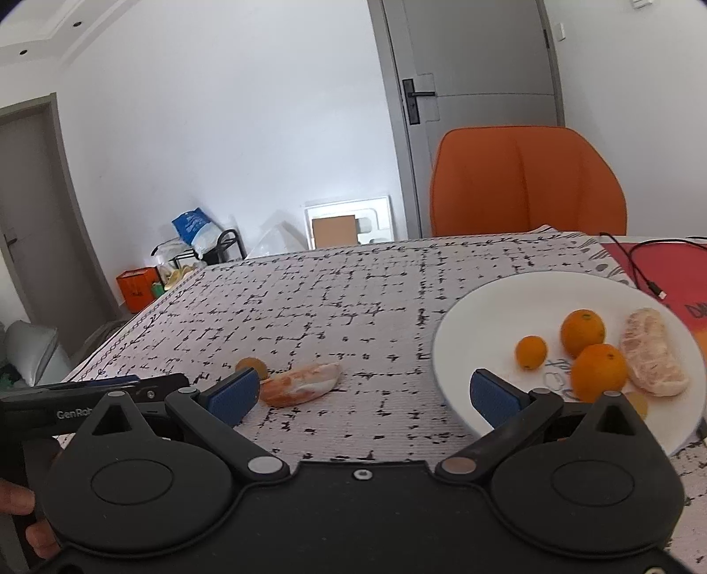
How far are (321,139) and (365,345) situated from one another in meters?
1.538

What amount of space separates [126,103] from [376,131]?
5.786ft

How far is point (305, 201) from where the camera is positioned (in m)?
1.740

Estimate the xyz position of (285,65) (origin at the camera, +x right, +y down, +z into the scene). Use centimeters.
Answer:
(-40.6, -117.5, 138.1)

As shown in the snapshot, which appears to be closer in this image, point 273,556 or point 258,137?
point 273,556

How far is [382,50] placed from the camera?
50.01 inches

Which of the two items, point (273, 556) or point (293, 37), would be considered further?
point (293, 37)

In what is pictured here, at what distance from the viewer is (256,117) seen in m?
1.547

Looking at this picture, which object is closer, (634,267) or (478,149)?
(634,267)

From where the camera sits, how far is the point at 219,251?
172.2 cm

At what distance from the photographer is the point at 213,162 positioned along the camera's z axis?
170.7cm

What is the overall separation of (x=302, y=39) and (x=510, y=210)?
4.663 feet

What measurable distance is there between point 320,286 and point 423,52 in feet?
4.769

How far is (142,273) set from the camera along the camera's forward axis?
6.502ft

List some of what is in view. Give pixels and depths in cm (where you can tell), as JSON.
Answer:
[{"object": "black cable", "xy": [651, 287]}, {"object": "white plate", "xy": [464, 318], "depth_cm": 24.4}]

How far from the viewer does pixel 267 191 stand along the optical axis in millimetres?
1751

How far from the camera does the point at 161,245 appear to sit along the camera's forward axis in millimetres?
1847

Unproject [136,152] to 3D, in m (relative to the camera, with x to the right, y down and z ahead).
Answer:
(-1.550, -0.949, 1.712)
